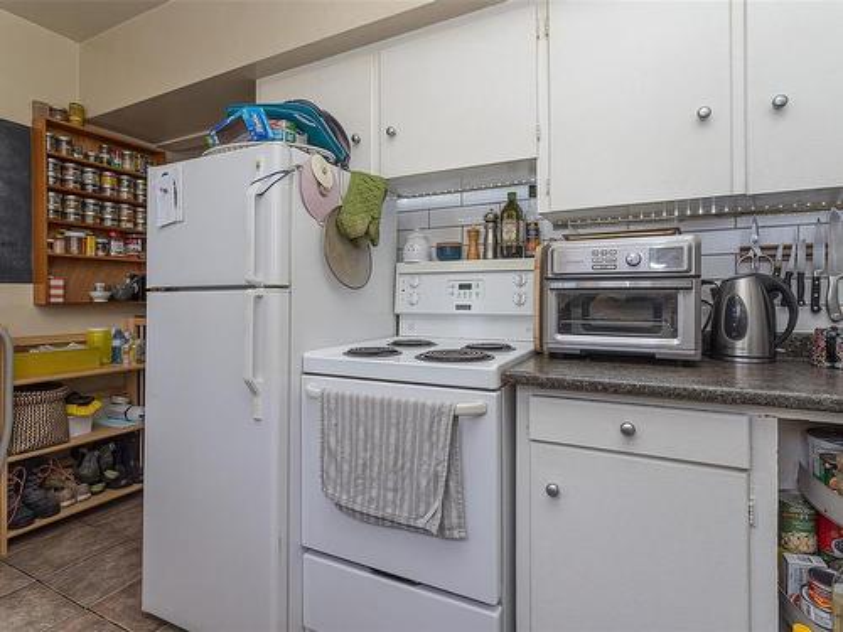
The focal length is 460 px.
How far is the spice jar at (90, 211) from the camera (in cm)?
265.2
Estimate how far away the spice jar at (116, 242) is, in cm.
280.7
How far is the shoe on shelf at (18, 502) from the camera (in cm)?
218.6
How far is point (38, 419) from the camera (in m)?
2.22
